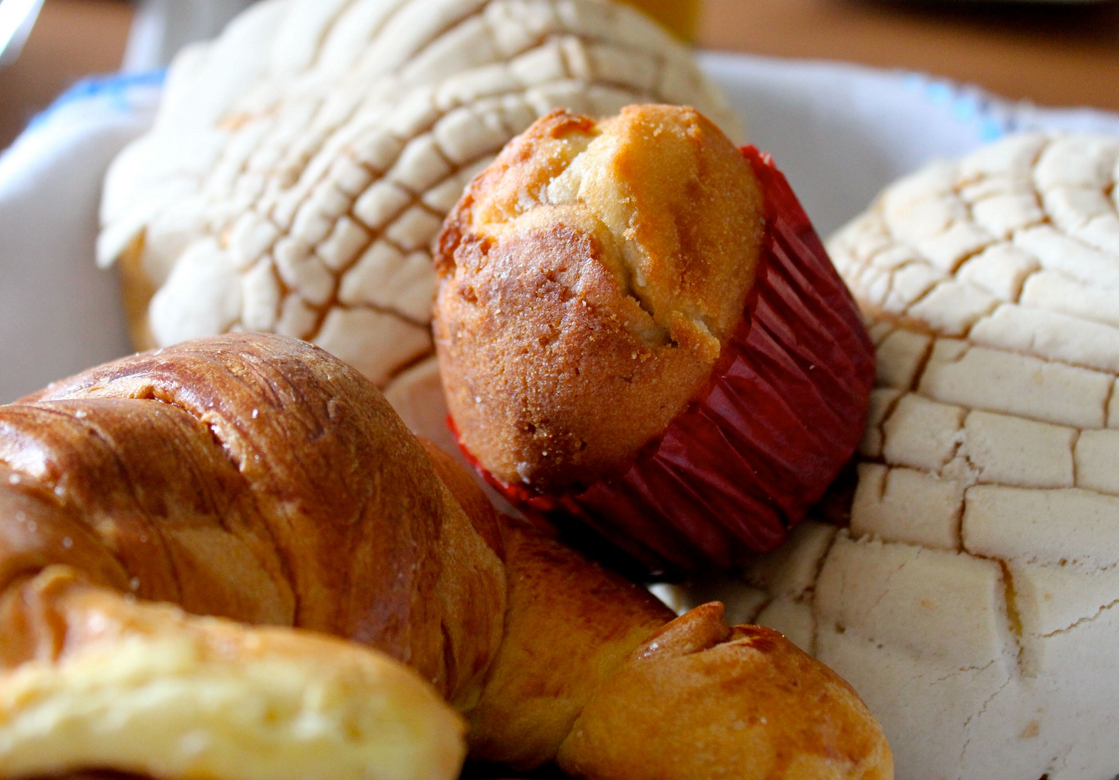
Compute the depth of the red paper cupcake liner in camera coordinates.
A. 6.7 cm
B. 12.1 cm
C. 21.9 cm
Answer: C.
How long would a straight line from the muffin located at (647, 337) to the red paper cupcake liner located at (744, 419) be?
A. 1.1 cm
B. 2.1 cm
Answer: B.
Report the depth value at the muffin located at (647, 337).
A. 21.0 cm
B. 10.5 cm
C. 5.2 cm
D. 42.0 cm
Answer: A.
What distance is the point at (530, 457) from the camera at?
A. 22.0 cm
B. 7.9 cm
C. 13.2 cm
Answer: A.
how far away is the point at (990, 371) from the camera in this shot
A. 23.8 cm
B. 38.2 cm
C. 14.8 cm
D. 9.2 cm
Answer: A.
the depth at the point at (495, 650)?
A. 20.9 cm
B. 12.8 cm
Answer: A.
Tell me the distance between the camera and the point at (988, 669).
A. 21.7 cm
B. 35.3 cm
C. 13.3 cm
D. 57.6 cm
Answer: A.
